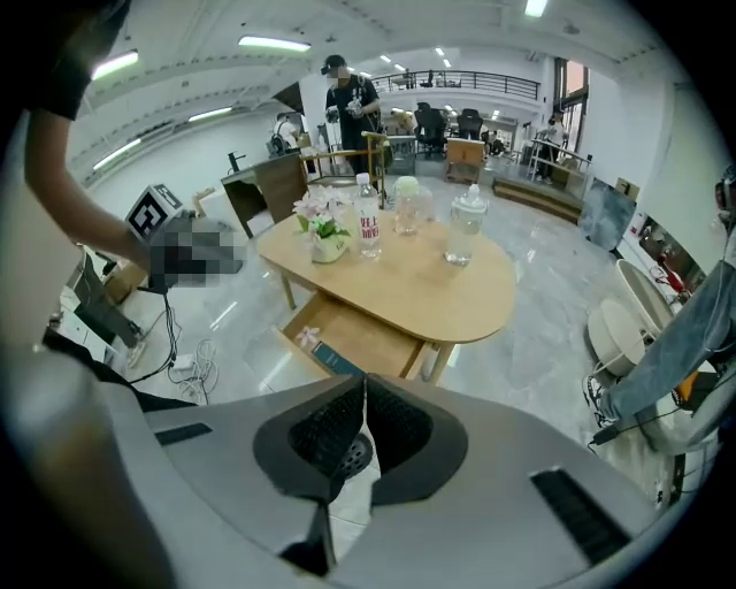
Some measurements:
does the camera sit more than 90 cm from the point at column 422, row 343
Reply YES or NO. Answer: NO
Depth of the drawer from the viewer? A rough figure will do. If something is missing from the image, reply "not visible". Answer: 46 cm
